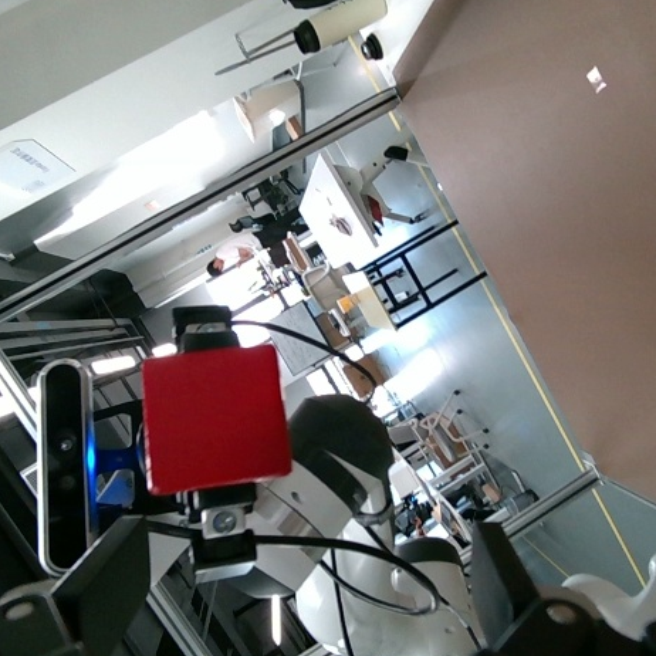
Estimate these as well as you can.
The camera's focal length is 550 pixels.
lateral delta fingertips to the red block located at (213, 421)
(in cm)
5.0 centimeters to the left
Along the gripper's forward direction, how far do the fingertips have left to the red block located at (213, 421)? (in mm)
84 millimeters
